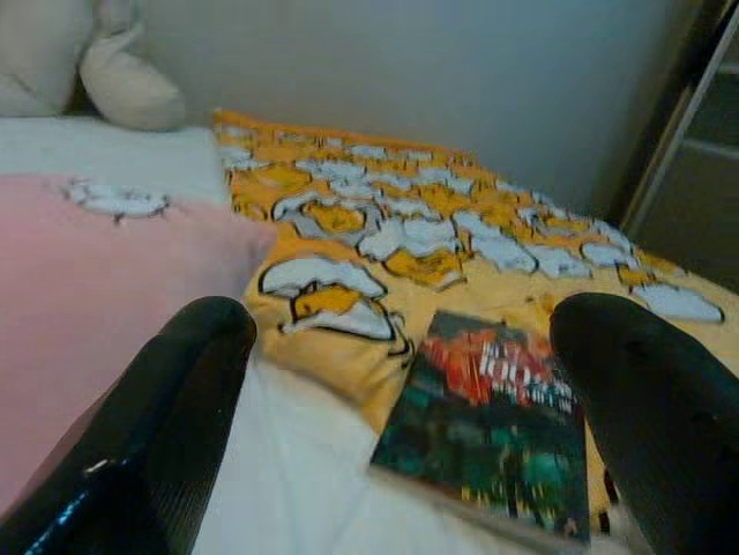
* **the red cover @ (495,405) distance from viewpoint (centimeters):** 36
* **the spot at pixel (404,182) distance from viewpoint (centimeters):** 98
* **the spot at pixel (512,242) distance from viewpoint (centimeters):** 76
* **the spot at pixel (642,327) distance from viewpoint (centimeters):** 8
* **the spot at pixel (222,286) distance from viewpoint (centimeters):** 31
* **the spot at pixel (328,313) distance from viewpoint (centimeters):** 44
